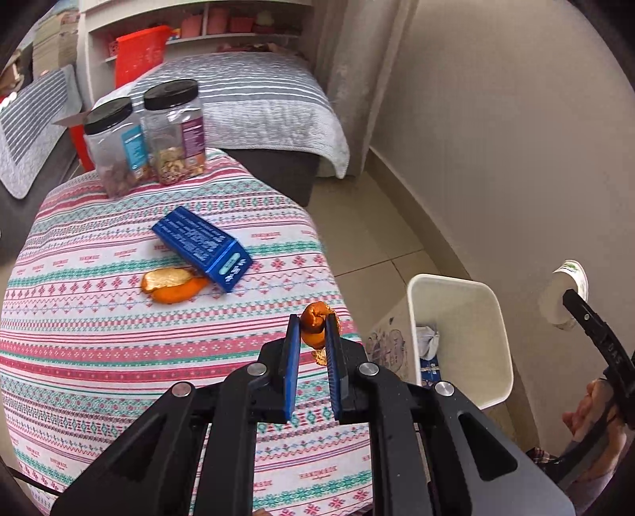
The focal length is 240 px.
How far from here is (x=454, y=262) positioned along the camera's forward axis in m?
0.68

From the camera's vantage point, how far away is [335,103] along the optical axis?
577mm

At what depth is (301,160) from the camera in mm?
538

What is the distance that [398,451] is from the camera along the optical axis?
0.04 metres

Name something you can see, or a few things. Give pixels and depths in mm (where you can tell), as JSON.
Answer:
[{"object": "blue box", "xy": [201, 246], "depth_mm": 264}, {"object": "cloth-covered table", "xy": [99, 357]}]

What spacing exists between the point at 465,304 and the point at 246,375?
0.48 m

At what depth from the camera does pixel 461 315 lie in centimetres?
43.4

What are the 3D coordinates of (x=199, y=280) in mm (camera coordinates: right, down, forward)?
(-136, 22, 271)

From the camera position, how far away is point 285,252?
0.33 metres

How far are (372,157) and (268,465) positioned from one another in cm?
99.2

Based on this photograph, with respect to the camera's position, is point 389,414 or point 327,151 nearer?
point 389,414

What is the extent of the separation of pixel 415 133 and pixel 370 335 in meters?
0.66

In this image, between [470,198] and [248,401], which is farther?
[470,198]

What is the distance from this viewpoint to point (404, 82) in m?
0.63

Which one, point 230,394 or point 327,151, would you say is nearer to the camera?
point 230,394

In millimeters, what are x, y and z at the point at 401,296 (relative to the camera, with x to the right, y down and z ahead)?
(248, 96, 653)

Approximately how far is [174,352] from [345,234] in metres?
0.59

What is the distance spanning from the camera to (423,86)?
571mm
